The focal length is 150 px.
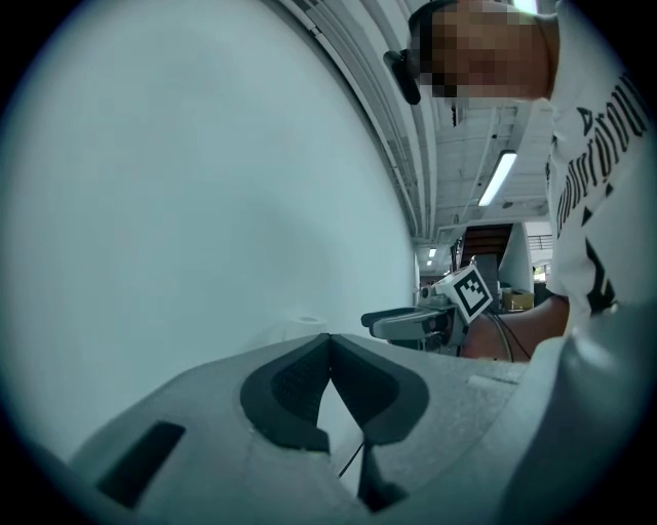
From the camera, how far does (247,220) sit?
25.9 centimetres

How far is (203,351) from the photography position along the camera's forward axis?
176mm

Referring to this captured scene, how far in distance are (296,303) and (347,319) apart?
29.2 cm

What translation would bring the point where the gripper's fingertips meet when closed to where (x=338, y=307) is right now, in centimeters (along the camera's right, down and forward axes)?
(2.4, 11.1, 40.1)

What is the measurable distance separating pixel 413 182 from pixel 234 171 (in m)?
2.136

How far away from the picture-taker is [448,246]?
4376mm

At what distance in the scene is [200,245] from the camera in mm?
191

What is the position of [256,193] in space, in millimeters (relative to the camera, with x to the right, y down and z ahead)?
(-141, -128, 272)

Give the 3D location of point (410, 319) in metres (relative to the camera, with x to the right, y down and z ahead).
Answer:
(0.105, 0.078, 0.179)

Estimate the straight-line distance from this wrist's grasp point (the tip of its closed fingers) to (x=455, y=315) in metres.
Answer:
0.171

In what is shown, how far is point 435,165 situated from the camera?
127.7 centimetres

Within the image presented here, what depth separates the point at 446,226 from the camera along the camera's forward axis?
10.133ft

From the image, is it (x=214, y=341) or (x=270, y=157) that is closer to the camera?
(x=214, y=341)

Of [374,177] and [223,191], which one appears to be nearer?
[223,191]

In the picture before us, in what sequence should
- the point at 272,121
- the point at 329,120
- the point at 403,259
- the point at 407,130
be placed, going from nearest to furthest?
the point at 272,121 < the point at 329,120 < the point at 407,130 < the point at 403,259

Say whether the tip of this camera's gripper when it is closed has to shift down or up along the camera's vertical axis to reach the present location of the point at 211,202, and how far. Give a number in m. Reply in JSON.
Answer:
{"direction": "up", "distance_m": 0.143}

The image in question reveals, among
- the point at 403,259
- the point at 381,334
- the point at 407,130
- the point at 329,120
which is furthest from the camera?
the point at 403,259

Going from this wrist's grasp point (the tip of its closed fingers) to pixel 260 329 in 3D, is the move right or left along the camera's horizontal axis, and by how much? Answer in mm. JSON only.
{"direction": "left", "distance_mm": 139}

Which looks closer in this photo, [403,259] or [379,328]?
[379,328]

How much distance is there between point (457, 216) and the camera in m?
2.787

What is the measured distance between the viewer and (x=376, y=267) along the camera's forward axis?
0.910 meters

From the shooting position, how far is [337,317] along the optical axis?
19.88 inches

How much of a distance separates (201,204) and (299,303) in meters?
0.282

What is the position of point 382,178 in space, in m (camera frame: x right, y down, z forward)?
(0.472, -0.707, 1.235)

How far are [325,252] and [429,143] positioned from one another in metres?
1.464

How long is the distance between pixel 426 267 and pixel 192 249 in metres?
7.182

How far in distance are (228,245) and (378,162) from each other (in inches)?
54.90
